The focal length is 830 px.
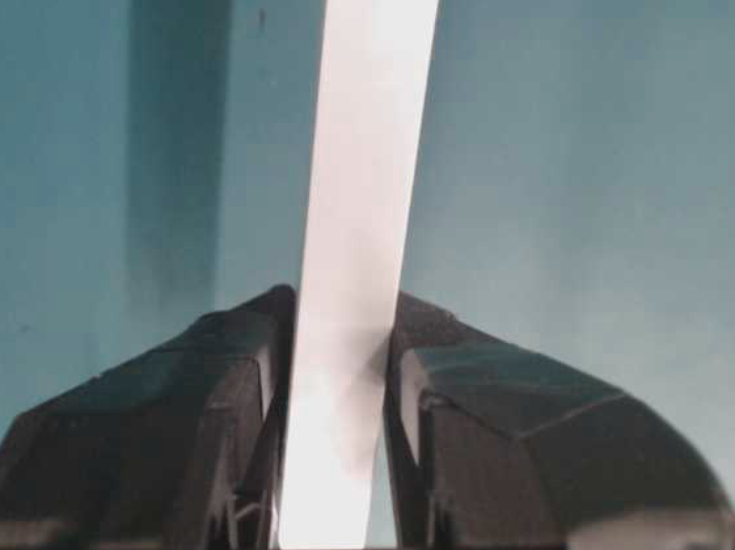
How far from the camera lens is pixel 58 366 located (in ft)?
0.991

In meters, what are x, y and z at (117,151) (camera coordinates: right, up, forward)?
(-0.083, 0.041, 0.275)

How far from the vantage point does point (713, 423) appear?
0.324 metres

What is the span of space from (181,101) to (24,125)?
5.3cm

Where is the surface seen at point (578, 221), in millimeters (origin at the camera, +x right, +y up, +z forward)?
(73, 18, 292)

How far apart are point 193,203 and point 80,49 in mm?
61

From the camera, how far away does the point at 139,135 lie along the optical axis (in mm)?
274

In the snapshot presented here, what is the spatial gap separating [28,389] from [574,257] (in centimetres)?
20.5

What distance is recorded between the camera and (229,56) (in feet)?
0.871

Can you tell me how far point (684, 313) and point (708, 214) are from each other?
0.124ft

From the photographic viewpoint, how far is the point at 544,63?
0.891 ft

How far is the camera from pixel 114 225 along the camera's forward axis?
11.19 inches

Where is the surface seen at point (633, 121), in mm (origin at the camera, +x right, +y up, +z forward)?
(88, 51, 280)

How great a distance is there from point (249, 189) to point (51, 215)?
6.9 centimetres

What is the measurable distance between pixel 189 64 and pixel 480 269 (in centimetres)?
12.1

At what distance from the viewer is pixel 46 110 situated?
26.9 centimetres

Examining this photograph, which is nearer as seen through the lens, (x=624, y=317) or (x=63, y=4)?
(x=63, y=4)

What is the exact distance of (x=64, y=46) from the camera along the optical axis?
0.859 feet

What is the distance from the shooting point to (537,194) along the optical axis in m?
0.288
